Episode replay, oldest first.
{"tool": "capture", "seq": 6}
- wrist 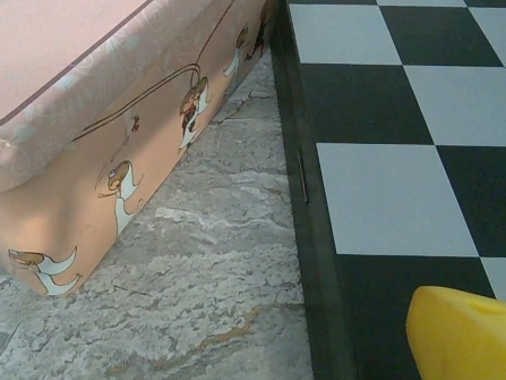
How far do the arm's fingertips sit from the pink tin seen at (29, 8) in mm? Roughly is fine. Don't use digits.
Eighty-eight millimetres

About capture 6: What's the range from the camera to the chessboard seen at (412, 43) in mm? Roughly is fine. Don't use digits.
One hundred eighty millimetres

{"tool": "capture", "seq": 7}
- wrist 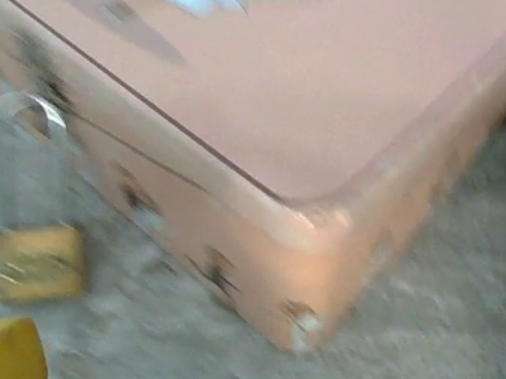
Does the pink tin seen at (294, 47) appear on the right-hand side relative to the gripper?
No

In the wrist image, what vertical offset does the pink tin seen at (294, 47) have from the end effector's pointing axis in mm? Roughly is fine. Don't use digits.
Up eleven millimetres

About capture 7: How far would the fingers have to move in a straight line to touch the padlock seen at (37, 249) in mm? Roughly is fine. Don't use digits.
One hundred fifty-three millimetres

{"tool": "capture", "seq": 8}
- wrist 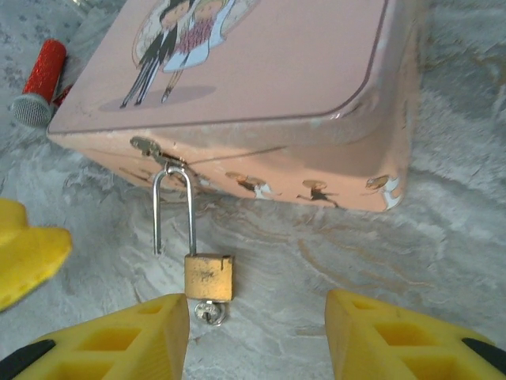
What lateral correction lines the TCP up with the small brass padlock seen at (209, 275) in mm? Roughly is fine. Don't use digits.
Left twenty-seven millimetres

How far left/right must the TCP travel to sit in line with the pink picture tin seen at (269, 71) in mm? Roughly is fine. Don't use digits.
Right six millimetres

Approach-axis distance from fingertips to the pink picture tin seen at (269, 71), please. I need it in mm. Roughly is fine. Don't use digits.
Seventy-one millimetres

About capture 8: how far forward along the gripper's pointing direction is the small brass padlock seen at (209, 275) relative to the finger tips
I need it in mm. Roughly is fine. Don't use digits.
Seventy-three millimetres

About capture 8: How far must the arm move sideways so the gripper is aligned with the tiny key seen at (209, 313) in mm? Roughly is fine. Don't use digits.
Left twenty-eight millimetres

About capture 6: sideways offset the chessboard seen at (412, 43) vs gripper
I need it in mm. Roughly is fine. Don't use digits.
Right ninety-one millimetres

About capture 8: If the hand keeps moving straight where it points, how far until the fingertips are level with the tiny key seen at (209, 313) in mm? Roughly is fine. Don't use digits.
Seventy-one millimetres

